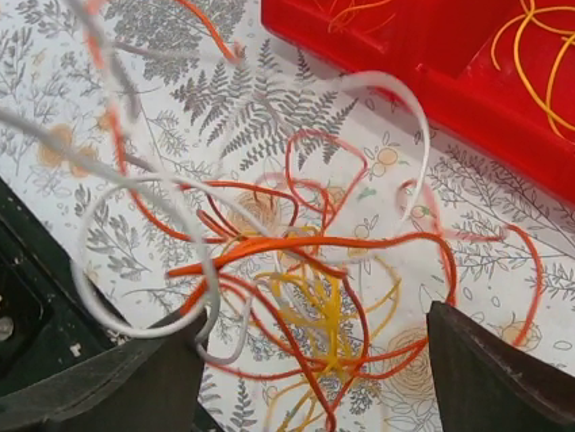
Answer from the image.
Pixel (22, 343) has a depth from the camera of 412 mm.
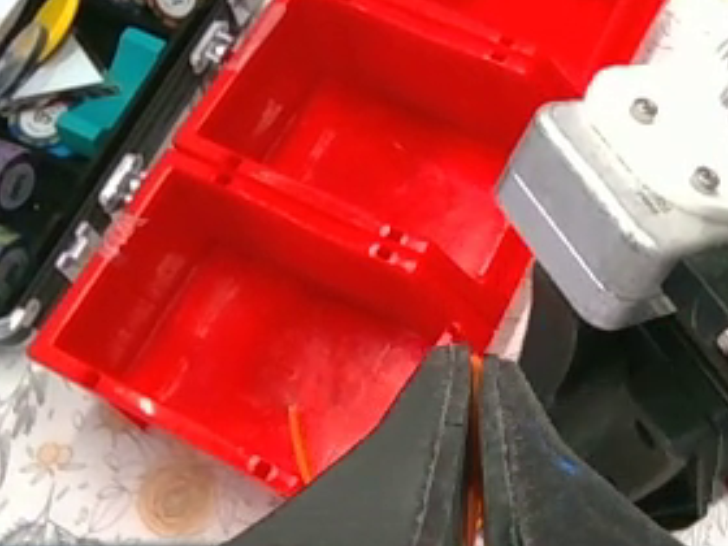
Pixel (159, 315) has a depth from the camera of 549 mm.
